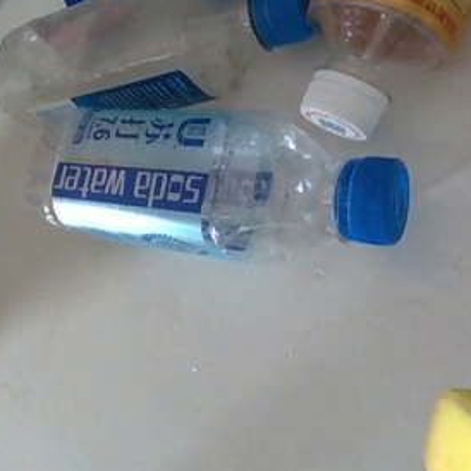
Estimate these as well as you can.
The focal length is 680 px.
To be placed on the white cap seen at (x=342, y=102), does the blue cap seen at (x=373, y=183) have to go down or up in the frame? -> Up
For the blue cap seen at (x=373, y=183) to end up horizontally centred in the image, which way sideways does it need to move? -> Left
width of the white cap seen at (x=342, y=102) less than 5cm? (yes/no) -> Yes
